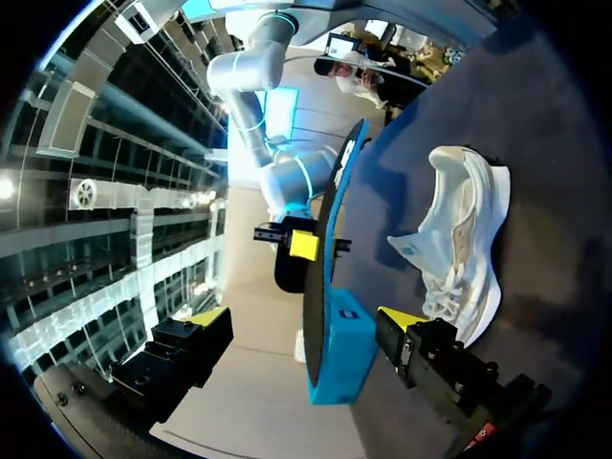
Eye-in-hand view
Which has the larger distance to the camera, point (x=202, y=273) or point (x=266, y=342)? Point (x=202, y=273)
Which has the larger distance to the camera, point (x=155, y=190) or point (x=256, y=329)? Point (x=155, y=190)
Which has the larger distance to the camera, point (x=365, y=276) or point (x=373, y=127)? Point (x=373, y=127)
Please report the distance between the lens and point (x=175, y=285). 5.29 m
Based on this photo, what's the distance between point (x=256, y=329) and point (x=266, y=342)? 0.23 m
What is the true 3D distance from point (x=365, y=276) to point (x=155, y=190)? 5.27 m
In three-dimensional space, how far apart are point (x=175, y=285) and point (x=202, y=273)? 1.42 m
